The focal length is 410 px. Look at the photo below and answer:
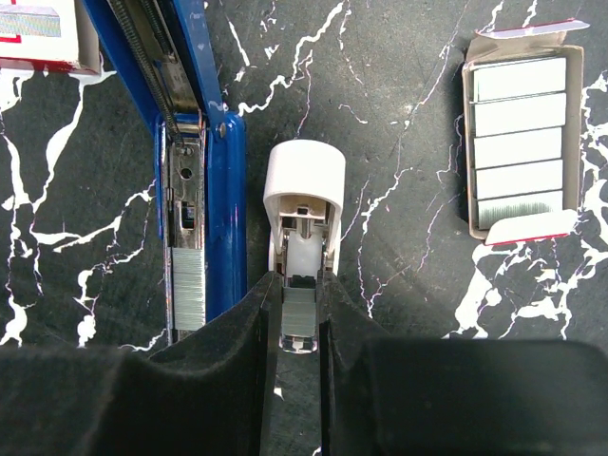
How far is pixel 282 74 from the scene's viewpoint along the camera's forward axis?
16.4cm

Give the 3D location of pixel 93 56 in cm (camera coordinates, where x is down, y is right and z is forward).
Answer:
(-6.6, -8.1, 16.0)

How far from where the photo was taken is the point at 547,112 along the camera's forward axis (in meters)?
0.156

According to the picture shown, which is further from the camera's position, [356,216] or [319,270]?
[356,216]

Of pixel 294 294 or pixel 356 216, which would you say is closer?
pixel 294 294

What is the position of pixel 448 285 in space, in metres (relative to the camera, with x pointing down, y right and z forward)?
(0.026, 0.066, 0.184)

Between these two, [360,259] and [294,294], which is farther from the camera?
[360,259]

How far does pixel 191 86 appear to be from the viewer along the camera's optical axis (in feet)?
0.424

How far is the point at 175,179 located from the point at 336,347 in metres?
0.098

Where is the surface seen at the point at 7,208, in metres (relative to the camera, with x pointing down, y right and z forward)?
(-0.009, -0.132, 0.186)

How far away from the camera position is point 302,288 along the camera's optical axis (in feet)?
0.500

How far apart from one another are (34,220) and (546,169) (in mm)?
220

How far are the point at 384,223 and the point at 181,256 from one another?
0.085 meters

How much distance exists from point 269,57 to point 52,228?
12.2cm

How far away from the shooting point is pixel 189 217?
6.05 inches

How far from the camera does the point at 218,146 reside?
0.152m

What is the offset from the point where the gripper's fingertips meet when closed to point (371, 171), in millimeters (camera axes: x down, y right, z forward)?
(-43, 31, 23)

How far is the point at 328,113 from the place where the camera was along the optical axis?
16.7 centimetres

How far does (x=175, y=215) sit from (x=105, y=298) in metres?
0.073

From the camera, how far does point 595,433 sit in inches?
1.13

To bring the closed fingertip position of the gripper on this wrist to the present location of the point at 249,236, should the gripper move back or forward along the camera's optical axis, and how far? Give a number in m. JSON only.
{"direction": "forward", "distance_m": 0.034}

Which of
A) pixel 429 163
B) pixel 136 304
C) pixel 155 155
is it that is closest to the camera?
pixel 155 155

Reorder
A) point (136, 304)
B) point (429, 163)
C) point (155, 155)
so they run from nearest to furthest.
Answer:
point (155, 155) < point (429, 163) < point (136, 304)

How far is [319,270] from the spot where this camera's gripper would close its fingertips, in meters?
0.010

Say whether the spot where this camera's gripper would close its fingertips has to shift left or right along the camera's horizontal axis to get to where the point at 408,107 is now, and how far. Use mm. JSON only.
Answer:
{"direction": "right", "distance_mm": 45}

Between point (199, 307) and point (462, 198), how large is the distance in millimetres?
117

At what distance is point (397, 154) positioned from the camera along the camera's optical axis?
0.170 m
